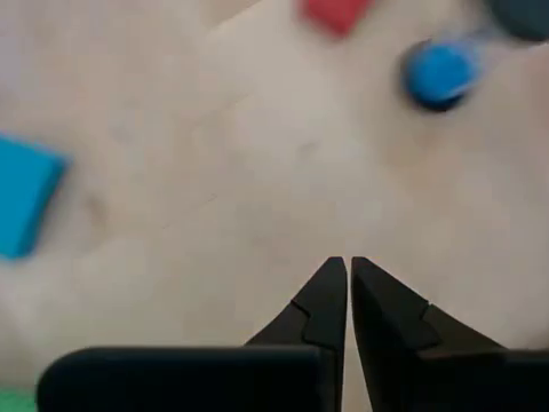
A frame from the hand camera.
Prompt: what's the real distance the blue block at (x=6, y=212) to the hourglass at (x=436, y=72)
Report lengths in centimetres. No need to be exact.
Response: Straight line: 25 cm.

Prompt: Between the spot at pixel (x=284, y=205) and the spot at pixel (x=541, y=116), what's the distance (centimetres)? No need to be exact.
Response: The distance is about 18 cm.

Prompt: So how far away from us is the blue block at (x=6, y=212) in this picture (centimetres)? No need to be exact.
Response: Roughly 21 cm from the viewpoint.

